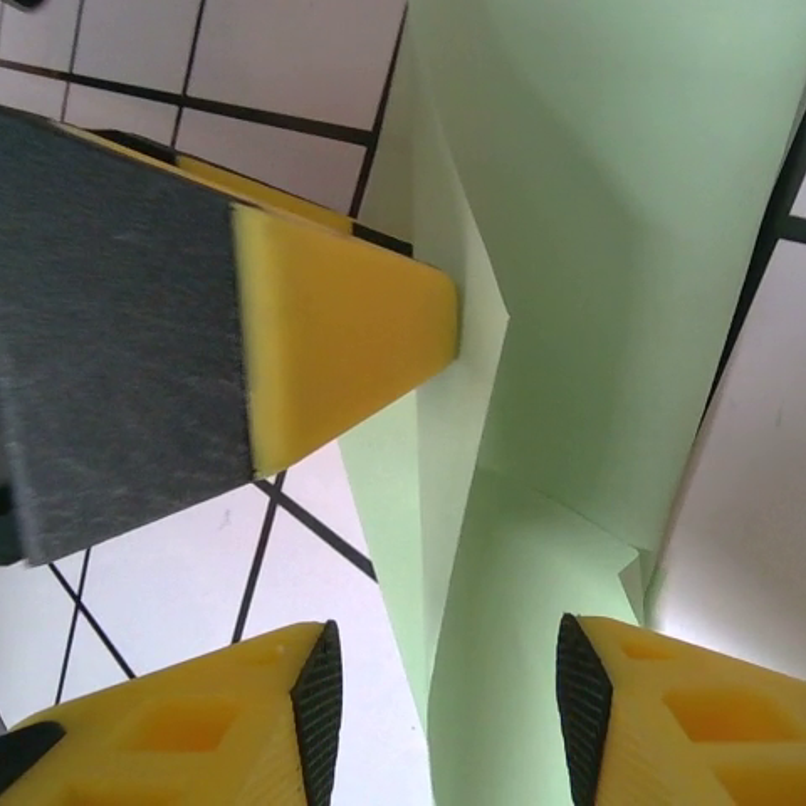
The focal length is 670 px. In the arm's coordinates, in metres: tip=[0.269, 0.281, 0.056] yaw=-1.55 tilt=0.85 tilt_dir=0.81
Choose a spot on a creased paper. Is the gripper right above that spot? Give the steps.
Creased paper: pixel (605, 254)
Spot straight below the gripper: (596, 602)
Gap right in the image: about 0.006 m
Gap up in the image: about 0.067 m
Image right, in the arm's axes = (cos(yaw), sin(yaw)) = (cos(-1.55), sin(-1.55)) = (0.021, -1.000)
Image up, in the arm's axes = (-sin(yaw), cos(yaw)) = (1.000, 0.021)
Move = gap right * image right + gap up * image up = 0.006 * (0.021, -1.000) + 0.067 * (1.000, 0.021) = (0.067, -0.005) m
Goal = tip + move = (0.269, 0.281) + (0.067, -0.005) = (0.336, 0.276) m
Length of the move = sqrt(0.067^2 + (-0.005)^2) = 0.067 m
Lined up (within 0.02 m)? 0.067 >= 0.02, so no
